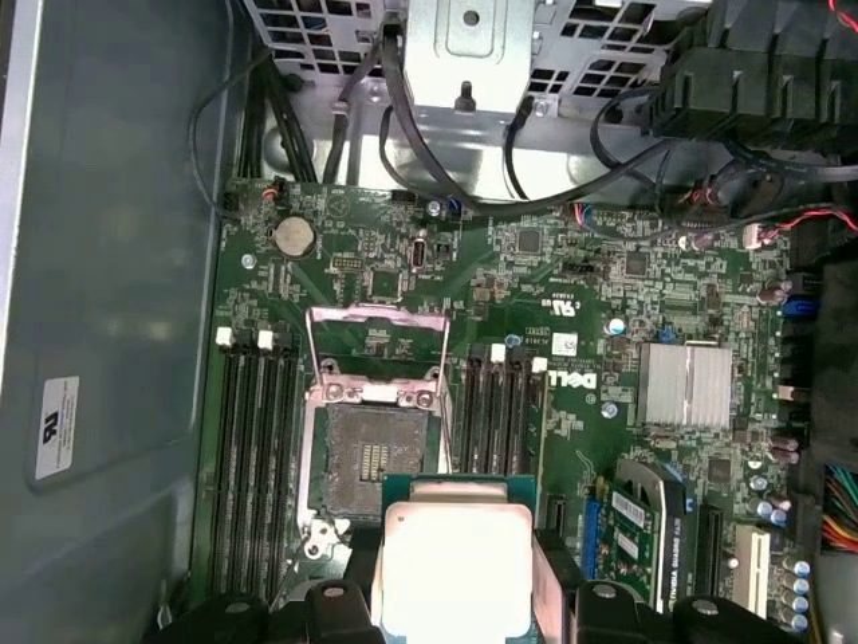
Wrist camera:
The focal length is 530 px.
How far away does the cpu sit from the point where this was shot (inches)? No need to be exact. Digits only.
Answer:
6
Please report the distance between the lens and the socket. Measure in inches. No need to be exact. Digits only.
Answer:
11
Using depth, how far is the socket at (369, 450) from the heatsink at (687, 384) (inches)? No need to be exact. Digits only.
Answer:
7
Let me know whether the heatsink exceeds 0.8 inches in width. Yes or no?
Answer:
Yes
